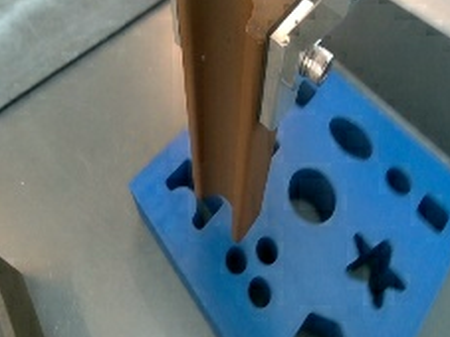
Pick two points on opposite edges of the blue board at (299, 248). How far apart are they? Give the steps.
Physical size ≈ 24.3 cm
Edges: (202, 311), (439, 159)
Size in the image = √((439 - 202)² + (311 - 159)²) = 282 px
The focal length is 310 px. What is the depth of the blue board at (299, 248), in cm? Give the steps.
Depth = focal length · physical size / size in the image = 310 · 24.3 / 282 = 26.7 cm
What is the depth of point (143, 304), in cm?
28.6
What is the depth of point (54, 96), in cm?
40.1
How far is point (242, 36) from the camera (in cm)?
13.2
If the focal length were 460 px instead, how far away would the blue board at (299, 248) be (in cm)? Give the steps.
Depth = focal length · physical size / size in the image = 460 · 24.3 / 282 = 39.6 cm
